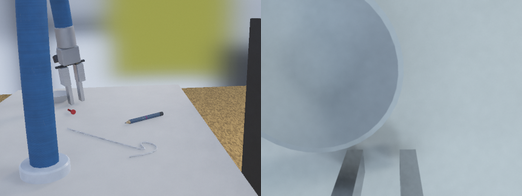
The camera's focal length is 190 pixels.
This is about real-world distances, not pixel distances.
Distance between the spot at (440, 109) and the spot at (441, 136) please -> Just about 2.3 cm.
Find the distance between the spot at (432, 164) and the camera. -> Looks like 15.6 cm.
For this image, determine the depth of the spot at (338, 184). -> Maybe 10.8 cm.
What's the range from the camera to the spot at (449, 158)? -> It's about 15.6 cm away.
